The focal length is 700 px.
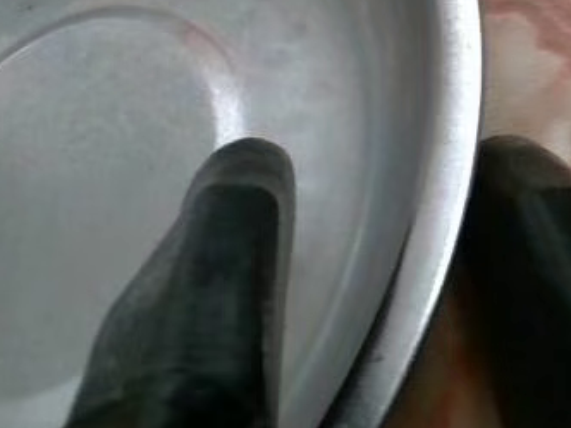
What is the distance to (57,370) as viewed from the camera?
0.13 m

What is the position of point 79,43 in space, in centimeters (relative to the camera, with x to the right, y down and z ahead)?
(-5.1, -4.2, 16.7)

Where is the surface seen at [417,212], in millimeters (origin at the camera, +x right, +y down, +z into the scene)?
(15, 0, 80)

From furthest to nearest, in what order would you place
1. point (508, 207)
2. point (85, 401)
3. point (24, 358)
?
1. point (24, 358)
2. point (508, 207)
3. point (85, 401)

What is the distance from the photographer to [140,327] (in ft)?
0.21

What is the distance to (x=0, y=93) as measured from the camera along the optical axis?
0.17 m

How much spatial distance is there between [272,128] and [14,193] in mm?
65

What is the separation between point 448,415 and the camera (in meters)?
0.09

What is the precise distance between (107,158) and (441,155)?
0.284ft

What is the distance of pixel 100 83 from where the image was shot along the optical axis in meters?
0.16

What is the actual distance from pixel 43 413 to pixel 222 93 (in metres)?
0.07

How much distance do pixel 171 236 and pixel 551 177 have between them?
0.05m

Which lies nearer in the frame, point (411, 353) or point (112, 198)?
point (411, 353)

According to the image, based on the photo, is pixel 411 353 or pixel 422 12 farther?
pixel 422 12

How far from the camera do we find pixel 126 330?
0.215 ft

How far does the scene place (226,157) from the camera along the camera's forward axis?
0.316 feet

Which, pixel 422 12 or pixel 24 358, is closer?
pixel 422 12

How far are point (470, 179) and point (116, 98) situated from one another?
9.6 centimetres

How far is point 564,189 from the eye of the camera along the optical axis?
3.41 inches

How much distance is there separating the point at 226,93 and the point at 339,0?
0.098 ft

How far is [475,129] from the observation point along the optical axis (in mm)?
85

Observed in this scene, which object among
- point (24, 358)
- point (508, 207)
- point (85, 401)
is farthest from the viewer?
point (24, 358)

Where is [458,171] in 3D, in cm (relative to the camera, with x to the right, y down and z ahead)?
(2.1, -0.5, 8.2)
